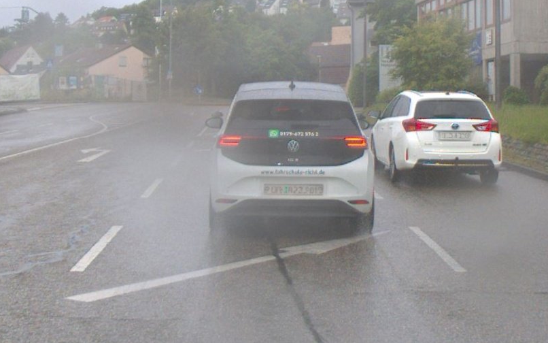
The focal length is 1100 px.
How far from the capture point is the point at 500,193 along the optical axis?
1601 centimetres

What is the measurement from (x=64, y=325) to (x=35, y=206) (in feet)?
22.3

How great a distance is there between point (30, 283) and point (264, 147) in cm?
306

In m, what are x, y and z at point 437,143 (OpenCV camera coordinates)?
(2.50, -0.41, 16.73)

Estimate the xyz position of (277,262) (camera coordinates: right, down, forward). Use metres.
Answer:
(0.03, 0.83, 10.71)

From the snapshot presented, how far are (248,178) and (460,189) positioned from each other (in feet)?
22.4

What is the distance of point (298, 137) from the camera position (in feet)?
35.8

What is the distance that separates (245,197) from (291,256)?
28.7 inches

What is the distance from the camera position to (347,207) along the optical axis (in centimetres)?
1103

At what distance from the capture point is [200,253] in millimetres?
10469

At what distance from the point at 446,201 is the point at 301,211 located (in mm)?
6326

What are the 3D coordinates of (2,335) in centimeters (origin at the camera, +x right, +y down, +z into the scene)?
(-167, 96, 688)

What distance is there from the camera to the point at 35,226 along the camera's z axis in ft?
39.3

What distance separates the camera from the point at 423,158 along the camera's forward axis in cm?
1677

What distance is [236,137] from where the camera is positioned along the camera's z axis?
10.9 metres

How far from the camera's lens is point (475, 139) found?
1678 cm

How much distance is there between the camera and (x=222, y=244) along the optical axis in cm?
1070
